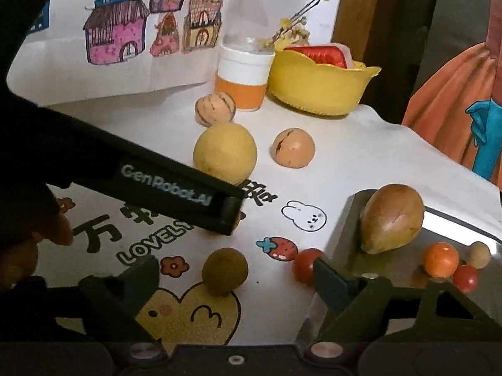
Operator: If the dull olive-brown round fruit at (227, 268) were shoved straight toward the cherry tomato at (303, 264), which way would it slide in the camera's view, right or left?
Robot: right
Operator: If the gripper drifted off the cherry tomato at (303, 264) and ended up over the dull olive-brown round fruit at (227, 268), which way did it drift, right or left?
Robot: left
